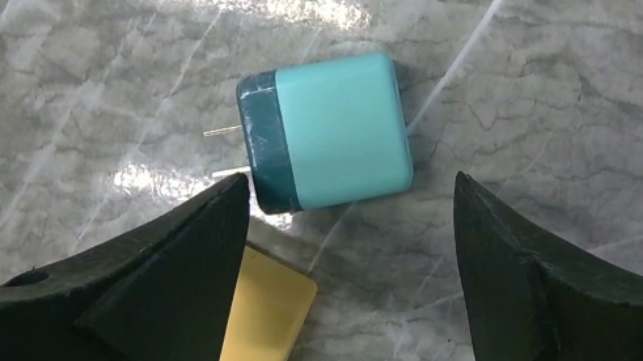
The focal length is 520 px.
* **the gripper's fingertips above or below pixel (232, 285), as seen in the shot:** above
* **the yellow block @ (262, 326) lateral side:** left
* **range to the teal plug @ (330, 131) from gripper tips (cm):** 2
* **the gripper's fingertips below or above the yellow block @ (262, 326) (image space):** above
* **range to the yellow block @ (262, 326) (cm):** 15
